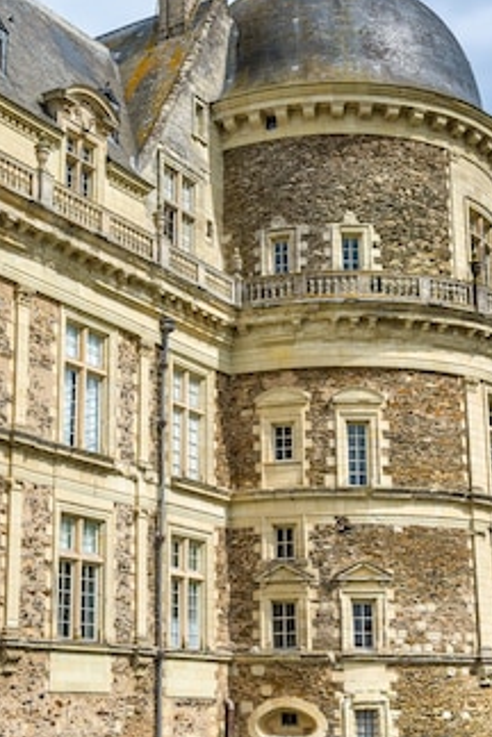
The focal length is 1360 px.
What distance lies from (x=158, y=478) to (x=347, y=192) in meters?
7.60

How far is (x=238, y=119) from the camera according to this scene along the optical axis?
2886 centimetres

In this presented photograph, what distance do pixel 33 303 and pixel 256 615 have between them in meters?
8.33

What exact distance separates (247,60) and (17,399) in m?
12.2

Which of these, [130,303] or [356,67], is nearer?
[130,303]

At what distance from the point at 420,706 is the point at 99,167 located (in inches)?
455

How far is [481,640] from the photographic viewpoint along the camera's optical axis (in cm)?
2617

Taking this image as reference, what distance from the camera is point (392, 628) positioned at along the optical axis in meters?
25.7

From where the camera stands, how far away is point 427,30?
30594 millimetres

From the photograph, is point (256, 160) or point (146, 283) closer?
point (146, 283)

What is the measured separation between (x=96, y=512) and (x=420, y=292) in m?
8.54

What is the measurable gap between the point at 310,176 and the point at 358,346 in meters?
3.89

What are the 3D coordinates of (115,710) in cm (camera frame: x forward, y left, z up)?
(2230, 213, -557)

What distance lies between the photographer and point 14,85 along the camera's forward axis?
78.9 feet

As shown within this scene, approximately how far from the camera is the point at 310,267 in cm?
2782

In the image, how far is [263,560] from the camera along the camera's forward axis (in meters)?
26.5

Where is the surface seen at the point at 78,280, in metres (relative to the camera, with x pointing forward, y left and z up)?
(22.77, 2.81, 1.47)

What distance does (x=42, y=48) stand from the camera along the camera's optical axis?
2661 cm

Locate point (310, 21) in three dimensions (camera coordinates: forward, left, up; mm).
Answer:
(29701, -1426, 7614)

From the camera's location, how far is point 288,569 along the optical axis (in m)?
26.2

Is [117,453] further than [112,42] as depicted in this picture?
No
